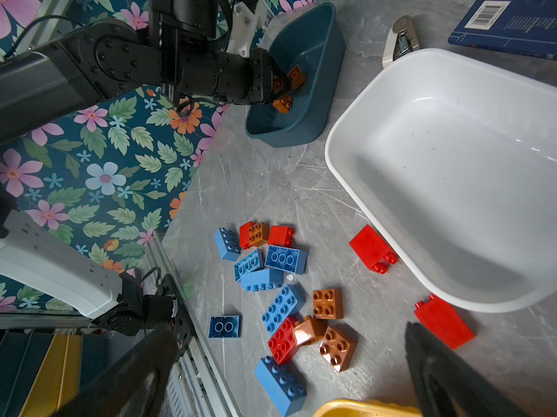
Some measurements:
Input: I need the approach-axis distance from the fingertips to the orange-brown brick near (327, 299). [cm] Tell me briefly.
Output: Around 14.3 cm to go.
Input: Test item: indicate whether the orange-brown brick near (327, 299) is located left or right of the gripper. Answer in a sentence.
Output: For the orange-brown brick near (327, 299), it's right.
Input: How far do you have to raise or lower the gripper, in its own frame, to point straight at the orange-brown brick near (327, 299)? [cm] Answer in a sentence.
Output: The gripper should go 14.2 cm down.
